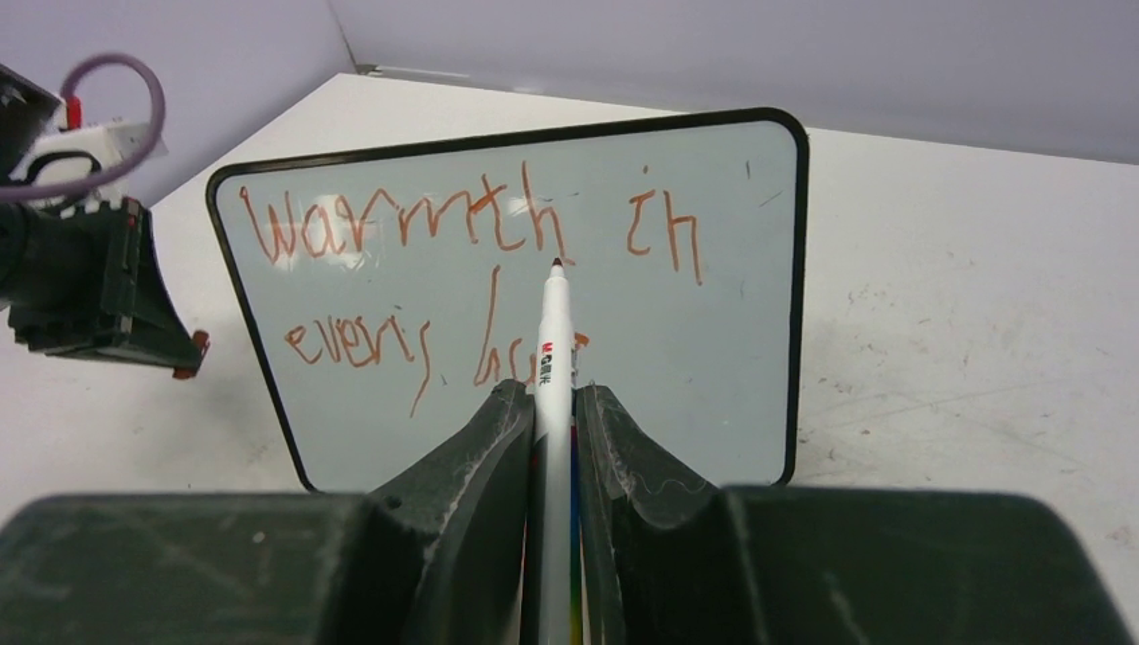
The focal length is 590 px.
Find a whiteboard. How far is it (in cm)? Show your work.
Pixel: (392, 245)
Opposite edges: (242, 308), (801, 294)
Span in pixels = sqrt((801 - 242)^2 + (308 - 294)^2) = 559 px
Real span ≈ 29.6 cm
Distance = focal length * real span / span in pixels = 590 * 29.6 / 559 = 31.2 cm
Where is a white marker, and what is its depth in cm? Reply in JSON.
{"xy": [547, 612], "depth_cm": 9.3}
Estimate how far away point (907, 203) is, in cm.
51.2
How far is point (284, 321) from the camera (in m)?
0.322
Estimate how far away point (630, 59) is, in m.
0.714
